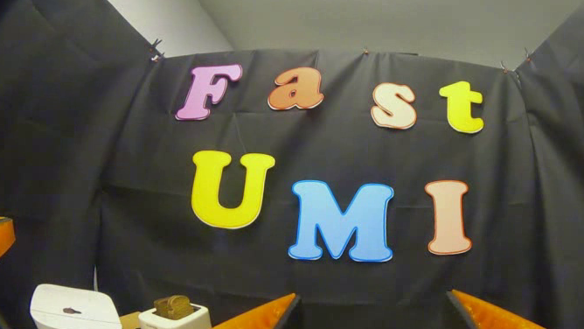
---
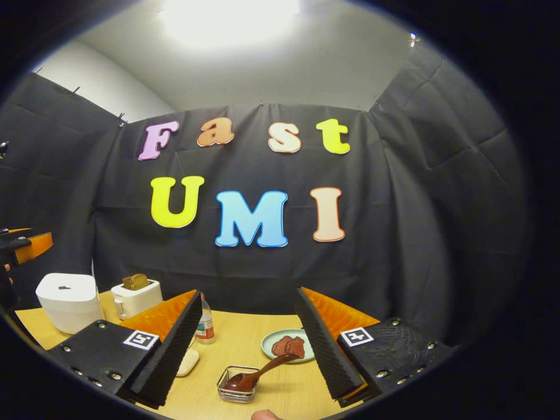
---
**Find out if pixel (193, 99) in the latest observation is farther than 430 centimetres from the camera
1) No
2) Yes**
1

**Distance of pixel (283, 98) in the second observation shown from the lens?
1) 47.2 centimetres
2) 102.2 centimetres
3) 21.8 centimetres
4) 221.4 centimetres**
4

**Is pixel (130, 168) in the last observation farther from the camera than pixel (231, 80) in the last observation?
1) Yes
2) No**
2

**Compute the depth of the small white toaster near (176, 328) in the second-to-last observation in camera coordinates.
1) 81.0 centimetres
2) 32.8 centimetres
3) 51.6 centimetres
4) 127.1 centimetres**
3

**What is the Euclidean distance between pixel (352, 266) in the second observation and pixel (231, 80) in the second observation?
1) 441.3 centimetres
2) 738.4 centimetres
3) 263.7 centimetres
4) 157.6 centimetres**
3

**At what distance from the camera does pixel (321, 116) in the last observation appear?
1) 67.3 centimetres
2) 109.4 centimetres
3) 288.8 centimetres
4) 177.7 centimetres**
2

